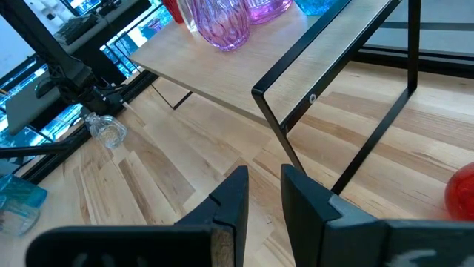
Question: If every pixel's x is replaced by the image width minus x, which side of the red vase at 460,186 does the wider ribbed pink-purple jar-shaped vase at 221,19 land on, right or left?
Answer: right

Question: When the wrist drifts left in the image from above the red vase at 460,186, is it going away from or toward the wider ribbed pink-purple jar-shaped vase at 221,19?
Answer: toward

